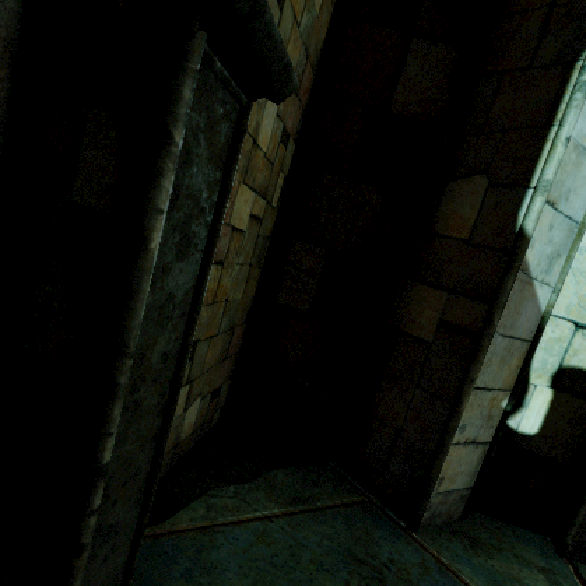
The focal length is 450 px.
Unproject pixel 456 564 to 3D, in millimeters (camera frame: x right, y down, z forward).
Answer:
(1328, 2202, 3319)

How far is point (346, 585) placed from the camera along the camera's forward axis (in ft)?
9.06

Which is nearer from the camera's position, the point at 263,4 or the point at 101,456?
the point at 263,4

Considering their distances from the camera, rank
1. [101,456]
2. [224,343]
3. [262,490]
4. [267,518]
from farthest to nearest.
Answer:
1. [224,343]
2. [262,490]
3. [267,518]
4. [101,456]

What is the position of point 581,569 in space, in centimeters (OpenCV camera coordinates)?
(267, 256, 373)

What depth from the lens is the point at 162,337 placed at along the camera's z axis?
178cm

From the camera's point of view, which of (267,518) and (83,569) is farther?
(267,518)

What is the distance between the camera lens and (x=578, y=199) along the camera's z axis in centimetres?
371

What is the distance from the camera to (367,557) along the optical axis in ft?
10.2

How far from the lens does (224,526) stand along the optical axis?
305cm

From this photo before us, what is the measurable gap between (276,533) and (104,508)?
183cm

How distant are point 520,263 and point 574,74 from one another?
4.62 ft

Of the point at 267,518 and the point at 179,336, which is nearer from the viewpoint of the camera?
the point at 179,336

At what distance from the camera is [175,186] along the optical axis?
1559 mm

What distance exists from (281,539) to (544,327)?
2.90 meters

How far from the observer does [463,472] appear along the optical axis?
387 cm

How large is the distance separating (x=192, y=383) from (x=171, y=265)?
6.48 feet

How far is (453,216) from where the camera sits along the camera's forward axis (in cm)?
403

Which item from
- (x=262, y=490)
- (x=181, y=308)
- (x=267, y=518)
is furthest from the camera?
(x=262, y=490)

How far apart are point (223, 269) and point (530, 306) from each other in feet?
8.49

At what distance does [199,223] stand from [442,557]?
3.28 meters

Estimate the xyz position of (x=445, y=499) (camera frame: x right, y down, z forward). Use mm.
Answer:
(1397, 1900, 3824)

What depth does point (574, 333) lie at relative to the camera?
411 cm
